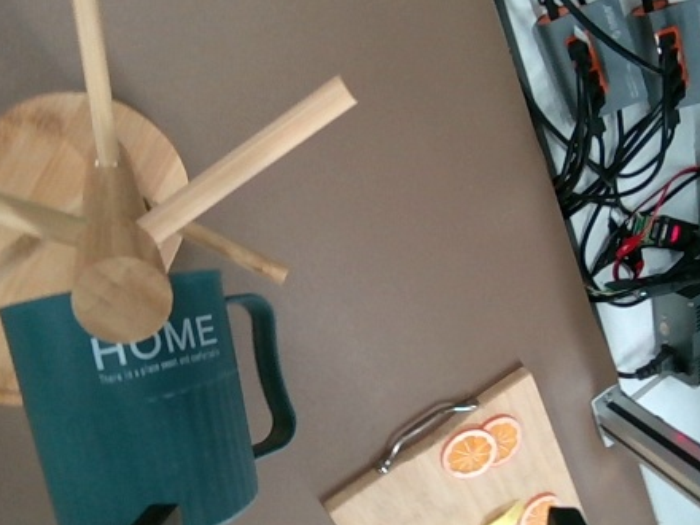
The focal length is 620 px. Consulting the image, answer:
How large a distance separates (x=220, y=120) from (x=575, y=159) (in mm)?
285

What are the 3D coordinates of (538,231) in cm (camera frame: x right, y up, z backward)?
(17.6, 2.9, -56.5)

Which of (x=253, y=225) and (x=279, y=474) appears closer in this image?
(x=253, y=225)

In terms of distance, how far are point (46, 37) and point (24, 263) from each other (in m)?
0.14

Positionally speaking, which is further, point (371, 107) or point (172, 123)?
point (371, 107)

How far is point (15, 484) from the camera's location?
18.24 inches

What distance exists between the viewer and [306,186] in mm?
477

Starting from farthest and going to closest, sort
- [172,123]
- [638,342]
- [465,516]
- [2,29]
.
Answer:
1. [638,342]
2. [465,516]
3. [172,123]
4. [2,29]

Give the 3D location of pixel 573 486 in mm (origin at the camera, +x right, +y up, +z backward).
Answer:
(256, -256, -669)

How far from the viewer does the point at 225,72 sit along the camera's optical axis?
17.11 inches

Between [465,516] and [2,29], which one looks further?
[465,516]

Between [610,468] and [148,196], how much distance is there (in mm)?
604

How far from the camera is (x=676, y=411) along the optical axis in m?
0.74

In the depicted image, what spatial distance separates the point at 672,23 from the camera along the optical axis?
0.52 metres

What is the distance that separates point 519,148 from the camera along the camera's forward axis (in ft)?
1.75

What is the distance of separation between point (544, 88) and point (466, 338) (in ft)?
0.76

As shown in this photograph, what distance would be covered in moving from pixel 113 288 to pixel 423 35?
1.236ft

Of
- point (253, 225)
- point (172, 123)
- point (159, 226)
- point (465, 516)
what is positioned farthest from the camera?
point (465, 516)

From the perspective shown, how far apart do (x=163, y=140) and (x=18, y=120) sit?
8.2 cm

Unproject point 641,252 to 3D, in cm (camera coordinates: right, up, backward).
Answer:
(30.3, 1.1, -61.8)

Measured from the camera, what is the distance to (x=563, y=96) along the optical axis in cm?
52.7

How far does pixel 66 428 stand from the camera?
0.709 ft

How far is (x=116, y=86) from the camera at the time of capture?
415 mm
